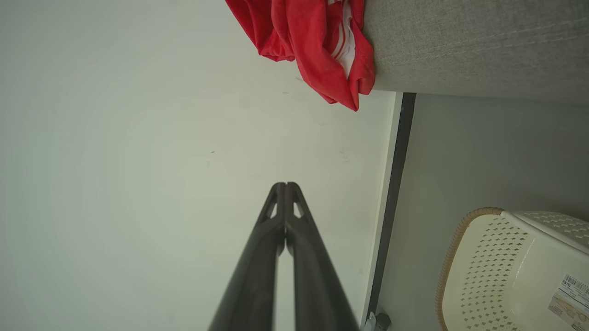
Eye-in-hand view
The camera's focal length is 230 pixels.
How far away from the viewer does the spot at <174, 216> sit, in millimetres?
706

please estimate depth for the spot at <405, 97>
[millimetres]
618

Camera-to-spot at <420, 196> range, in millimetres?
671

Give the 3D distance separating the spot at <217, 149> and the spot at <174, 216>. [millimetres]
269

